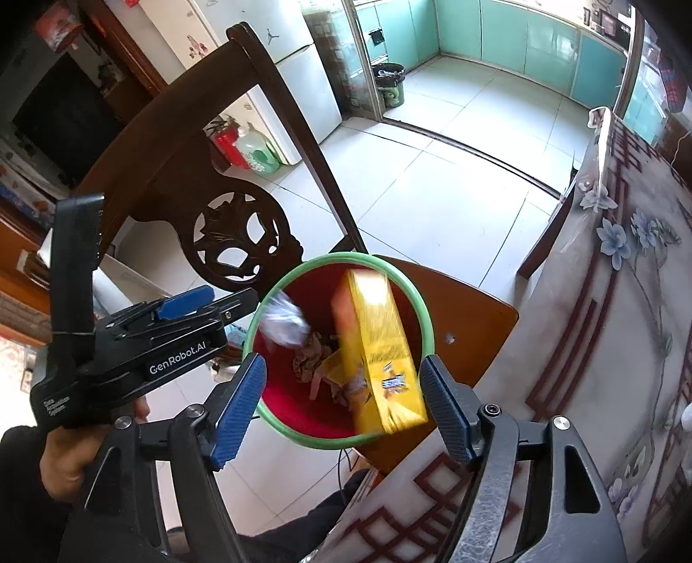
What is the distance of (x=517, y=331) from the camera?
20.5 cm

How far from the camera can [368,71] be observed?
3.641 ft

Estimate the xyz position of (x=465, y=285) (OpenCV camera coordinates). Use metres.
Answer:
(0.263, 0.003, 0.520)

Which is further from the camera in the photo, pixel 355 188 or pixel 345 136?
pixel 345 136

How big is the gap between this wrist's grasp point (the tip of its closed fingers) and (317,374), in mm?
293

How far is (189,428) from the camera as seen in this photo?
0.210 feet

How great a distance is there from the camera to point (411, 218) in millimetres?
1100

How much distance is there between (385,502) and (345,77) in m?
1.80

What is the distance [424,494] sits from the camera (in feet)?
0.51

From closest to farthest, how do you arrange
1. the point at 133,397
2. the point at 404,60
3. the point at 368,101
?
the point at 133,397, the point at 368,101, the point at 404,60

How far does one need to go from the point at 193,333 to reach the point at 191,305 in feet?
0.34

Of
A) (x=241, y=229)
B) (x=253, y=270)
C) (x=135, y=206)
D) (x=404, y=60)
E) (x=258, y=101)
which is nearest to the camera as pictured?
(x=135, y=206)

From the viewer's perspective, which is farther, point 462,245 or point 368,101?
point 368,101

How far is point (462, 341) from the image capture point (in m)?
0.49

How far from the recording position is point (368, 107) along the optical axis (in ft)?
4.57

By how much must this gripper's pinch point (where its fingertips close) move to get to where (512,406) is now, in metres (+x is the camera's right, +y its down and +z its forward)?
(0.135, 0.061, 0.034)

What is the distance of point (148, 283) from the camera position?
0.34m

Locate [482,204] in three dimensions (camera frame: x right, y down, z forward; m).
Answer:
(0.633, -0.356, 1.032)

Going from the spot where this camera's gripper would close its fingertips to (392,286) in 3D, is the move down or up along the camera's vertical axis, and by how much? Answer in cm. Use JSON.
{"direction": "up", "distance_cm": 3.4}

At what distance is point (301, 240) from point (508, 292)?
92.4 centimetres

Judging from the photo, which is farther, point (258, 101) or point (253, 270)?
point (258, 101)

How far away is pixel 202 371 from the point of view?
1096mm

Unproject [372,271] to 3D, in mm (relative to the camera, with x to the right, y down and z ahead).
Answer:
(38, -16, 327)

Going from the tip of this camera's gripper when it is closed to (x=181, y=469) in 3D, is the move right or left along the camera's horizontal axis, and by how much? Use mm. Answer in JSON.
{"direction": "left", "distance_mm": 44}

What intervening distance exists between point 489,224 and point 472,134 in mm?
641

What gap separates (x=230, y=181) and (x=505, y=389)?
394 millimetres

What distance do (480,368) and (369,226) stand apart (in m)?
0.82
